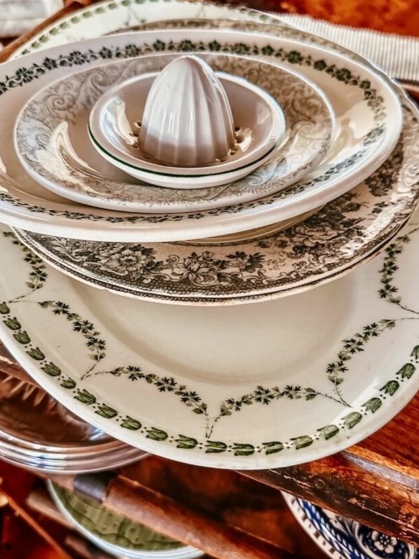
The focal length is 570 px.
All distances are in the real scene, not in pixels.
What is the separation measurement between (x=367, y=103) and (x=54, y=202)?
0.65 ft

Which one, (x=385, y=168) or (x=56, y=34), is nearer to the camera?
(x=385, y=168)

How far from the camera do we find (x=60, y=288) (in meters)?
0.32

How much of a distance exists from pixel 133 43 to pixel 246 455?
29 centimetres

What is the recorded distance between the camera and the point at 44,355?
289mm

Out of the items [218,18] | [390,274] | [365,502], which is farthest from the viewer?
[218,18]

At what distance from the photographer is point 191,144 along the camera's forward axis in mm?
339

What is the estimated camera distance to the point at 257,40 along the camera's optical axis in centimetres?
41

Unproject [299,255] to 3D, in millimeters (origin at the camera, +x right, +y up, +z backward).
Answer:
(43, 11, -277)

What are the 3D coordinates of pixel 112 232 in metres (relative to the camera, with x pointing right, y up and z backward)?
(-0.04, 0.02, -0.24)

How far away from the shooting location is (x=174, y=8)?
0.53 m

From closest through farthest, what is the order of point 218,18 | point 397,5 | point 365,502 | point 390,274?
point 365,502, point 390,274, point 218,18, point 397,5

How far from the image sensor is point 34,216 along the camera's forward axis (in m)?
0.24

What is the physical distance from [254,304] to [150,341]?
0.06m

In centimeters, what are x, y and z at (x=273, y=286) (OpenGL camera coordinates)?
(3, 0, -26)

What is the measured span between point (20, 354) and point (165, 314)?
0.08 m

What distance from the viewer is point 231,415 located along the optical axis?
10.7 inches

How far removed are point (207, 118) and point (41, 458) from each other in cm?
34

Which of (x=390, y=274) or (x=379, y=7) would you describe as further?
(x=379, y=7)

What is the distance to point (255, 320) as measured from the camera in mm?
321

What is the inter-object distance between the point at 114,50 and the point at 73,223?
20cm

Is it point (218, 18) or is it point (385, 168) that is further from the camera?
point (218, 18)

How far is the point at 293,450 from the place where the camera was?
26 cm
